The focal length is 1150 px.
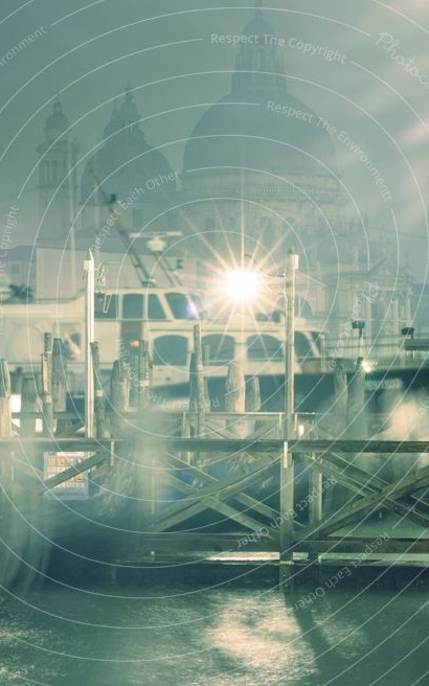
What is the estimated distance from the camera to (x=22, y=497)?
26.5 m

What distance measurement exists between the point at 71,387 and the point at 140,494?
44.3 metres

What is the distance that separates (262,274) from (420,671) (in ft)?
50.2

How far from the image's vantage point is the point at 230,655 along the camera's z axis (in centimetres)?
1453

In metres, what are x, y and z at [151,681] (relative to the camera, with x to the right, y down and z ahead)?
(-0.74, 3.97, 13.48)

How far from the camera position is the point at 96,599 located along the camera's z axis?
56.2 feet

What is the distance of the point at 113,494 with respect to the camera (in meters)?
27.3

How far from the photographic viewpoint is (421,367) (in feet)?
203

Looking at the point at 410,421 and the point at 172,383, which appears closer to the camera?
the point at 410,421

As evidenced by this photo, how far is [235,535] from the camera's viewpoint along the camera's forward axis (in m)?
19.2

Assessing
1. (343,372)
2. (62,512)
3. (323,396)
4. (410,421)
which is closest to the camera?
(62,512)

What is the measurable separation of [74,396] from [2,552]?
41.0 metres

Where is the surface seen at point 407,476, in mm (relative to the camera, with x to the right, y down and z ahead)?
(3019, 2086, 17942)

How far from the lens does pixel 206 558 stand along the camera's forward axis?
19.3m

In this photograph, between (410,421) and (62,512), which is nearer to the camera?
(62,512)

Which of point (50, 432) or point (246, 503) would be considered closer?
point (246, 503)

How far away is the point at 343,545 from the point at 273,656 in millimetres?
3740

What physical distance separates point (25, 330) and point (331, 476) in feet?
188

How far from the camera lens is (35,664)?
14.1 metres

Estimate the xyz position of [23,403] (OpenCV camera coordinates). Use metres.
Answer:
(-6.42, 2.02, 38.49)

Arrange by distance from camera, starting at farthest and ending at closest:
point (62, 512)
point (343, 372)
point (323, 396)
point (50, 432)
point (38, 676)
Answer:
point (323, 396)
point (343, 372)
point (50, 432)
point (62, 512)
point (38, 676)

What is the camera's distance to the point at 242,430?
36.1 metres

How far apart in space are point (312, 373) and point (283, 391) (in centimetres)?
290
